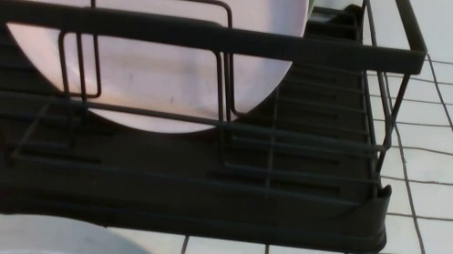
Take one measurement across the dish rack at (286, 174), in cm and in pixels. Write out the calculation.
True span: about 14.8 cm
Opposite edges: (213, 1), (213, 236)
Span in the image = 236 - 1 = 235 px
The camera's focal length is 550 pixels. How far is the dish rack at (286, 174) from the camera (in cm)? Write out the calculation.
Depth = focal length * true span / span in the image = 550 * 14.8 / 235 = 34.6 cm
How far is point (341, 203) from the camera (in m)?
0.346
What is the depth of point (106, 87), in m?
0.380
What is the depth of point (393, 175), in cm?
44.1
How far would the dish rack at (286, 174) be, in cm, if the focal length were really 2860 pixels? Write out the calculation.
Depth = focal length * true span / span in the image = 2860 * 14.8 / 235 = 180.1 cm
